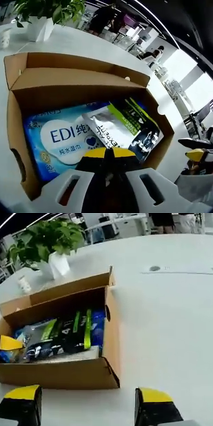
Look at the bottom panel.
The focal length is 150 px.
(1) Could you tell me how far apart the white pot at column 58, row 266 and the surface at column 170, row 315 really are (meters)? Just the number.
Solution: 0.558
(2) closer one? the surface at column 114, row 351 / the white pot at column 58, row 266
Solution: surface at column 114, row 351
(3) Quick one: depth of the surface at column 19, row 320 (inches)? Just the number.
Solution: 12.7
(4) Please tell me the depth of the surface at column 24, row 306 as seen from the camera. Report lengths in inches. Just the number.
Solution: 16.5
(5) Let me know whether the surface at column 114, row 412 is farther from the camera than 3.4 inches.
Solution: Yes.
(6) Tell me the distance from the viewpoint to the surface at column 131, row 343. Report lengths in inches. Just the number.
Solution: 10.4
